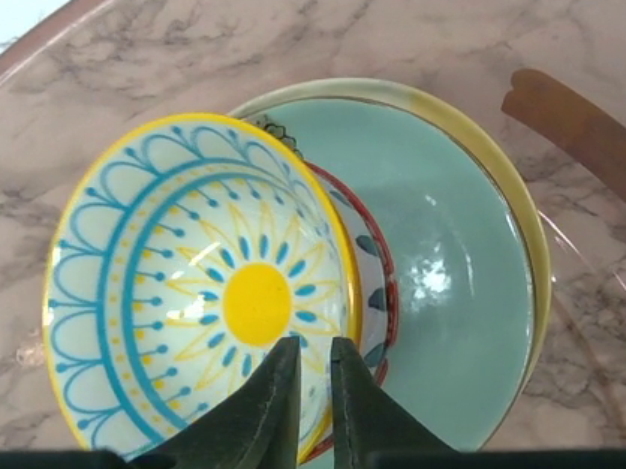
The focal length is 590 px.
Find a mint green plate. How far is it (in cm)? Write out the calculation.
Location: (460, 352)
Endpoints: (345, 99), (505, 412)
Size in the image = √((505 − 345)² + (412 − 99)²) = 352 px
Physical size ≈ 16.5 cm
Depth = focal length × physical size ÷ size in the image = 590 × 16.5 ÷ 352 = 27.7 cm
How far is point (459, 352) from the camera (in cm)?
27.2
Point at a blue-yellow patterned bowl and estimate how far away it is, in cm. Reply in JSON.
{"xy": [201, 244], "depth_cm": 21.0}
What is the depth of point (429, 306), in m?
0.277
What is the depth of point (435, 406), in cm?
27.3
